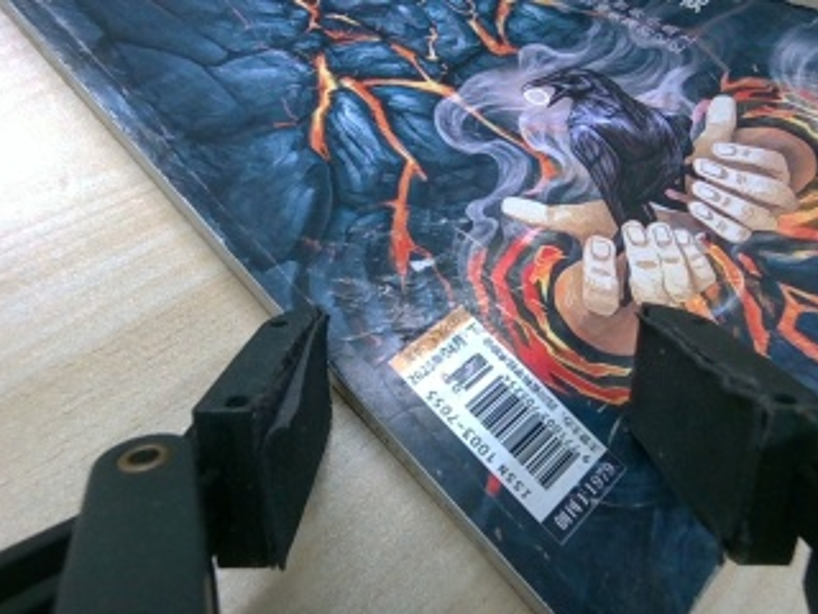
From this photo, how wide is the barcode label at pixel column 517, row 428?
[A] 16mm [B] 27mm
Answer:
A
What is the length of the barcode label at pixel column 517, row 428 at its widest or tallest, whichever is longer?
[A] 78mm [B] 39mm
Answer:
B
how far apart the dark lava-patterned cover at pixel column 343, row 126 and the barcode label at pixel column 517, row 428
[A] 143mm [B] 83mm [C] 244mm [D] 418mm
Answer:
B
